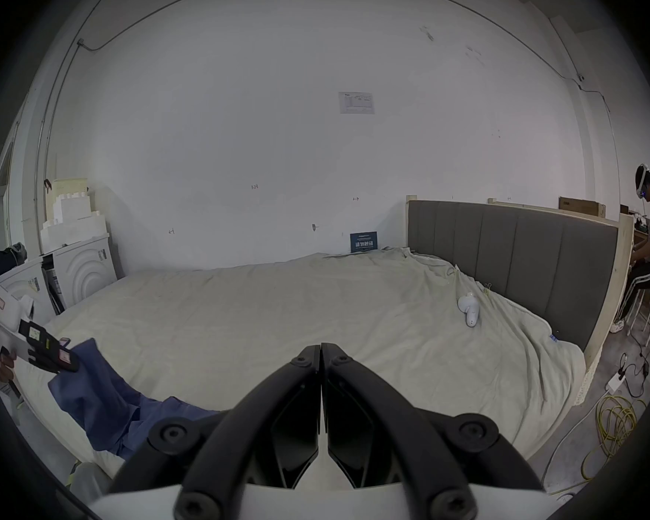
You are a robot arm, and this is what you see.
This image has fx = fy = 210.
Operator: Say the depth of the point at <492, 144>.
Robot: about 47.3 in
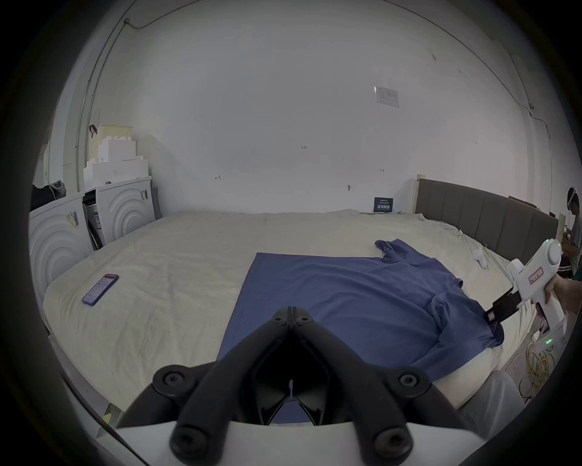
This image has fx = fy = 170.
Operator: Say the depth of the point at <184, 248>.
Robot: about 23.2 in
